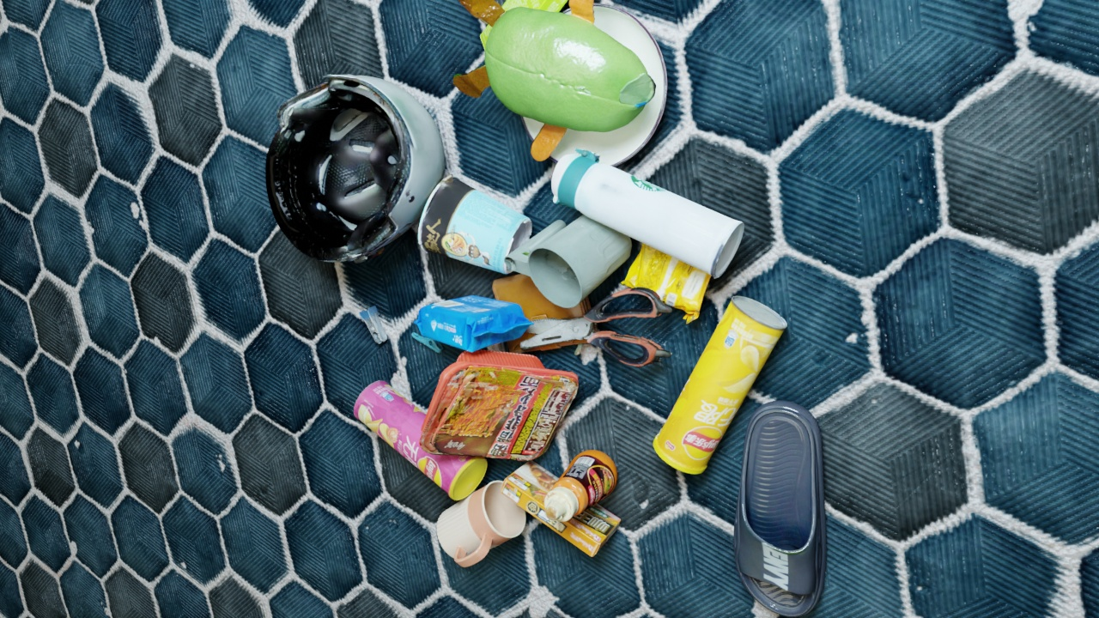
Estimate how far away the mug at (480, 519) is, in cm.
111.5
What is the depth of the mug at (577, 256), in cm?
96.1
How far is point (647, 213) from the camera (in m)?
0.857
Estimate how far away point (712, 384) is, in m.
0.897
